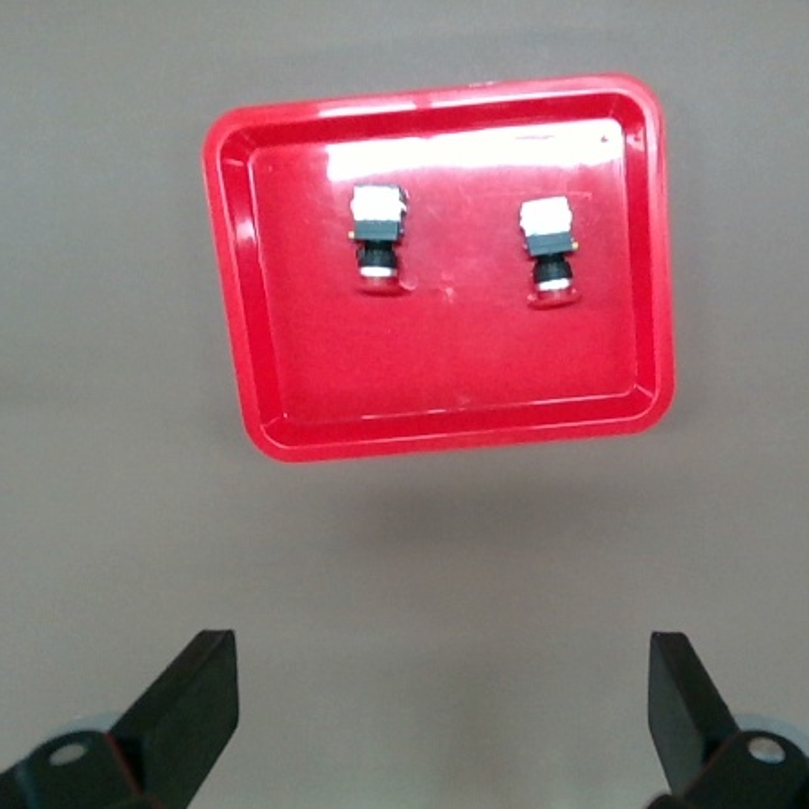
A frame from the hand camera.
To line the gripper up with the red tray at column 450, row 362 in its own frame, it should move 0.8 in to the left and 1.8 in up.
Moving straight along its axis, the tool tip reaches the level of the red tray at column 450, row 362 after 15.6 in.
